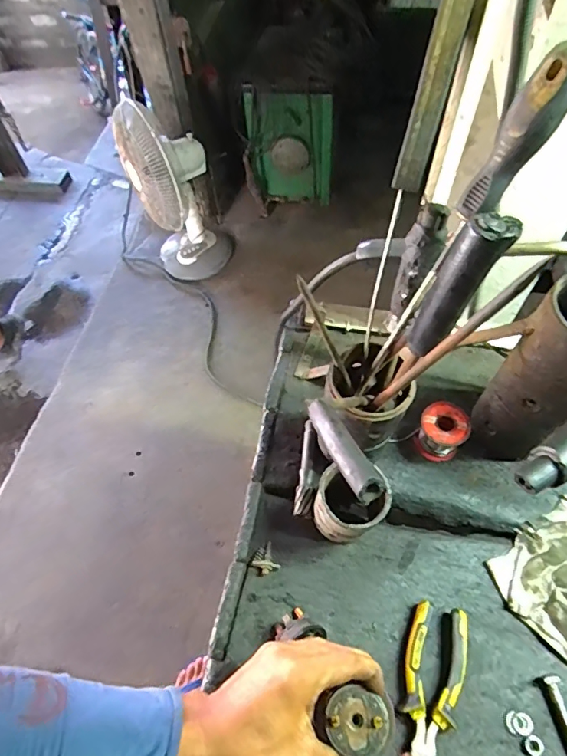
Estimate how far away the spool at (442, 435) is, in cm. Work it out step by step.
Edge pixels: (441, 400), (441, 462)
Physical size ≈ 7.3 cm
Apparent size = 462 - 400 = 62 px
Focal length ≈ 470 px
Depth = focal length * physical size / apparent size = 470 * 7.3 / 62 = 55.3 cm
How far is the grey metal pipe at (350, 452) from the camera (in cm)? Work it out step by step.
Edge pixels: (310, 402), (377, 498)
Physical size ≈ 7.4 cm
Apparent size = sqrt((377 - 310)^2 + (498 - 402)^2) = 117 px
Depth = focal length * physical size / apparent size = 470 * 7.4 / 117 = 29.7 cm
